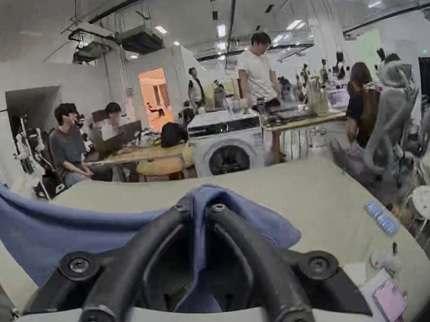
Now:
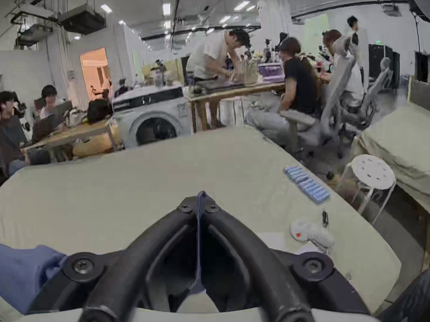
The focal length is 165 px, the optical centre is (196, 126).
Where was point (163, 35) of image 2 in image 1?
[217, 56]
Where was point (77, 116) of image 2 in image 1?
[149, 138]
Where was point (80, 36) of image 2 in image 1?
[138, 55]
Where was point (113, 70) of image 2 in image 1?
[172, 90]
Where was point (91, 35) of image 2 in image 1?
[149, 55]
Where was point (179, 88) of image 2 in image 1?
[257, 117]
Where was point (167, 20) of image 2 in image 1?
[221, 41]
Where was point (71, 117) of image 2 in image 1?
[142, 139]
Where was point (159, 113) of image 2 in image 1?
[235, 141]
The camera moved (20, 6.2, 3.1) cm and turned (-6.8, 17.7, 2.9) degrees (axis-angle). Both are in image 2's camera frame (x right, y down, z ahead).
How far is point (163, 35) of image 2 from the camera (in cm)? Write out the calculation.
Match in image 1: (217, 56)
Lens distortion: too large to triangulate
Depth ~ 707.6 cm
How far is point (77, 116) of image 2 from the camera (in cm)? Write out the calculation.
Match in image 1: (149, 138)
Lens distortion: too large to triangulate
Depth ~ 114.8 cm
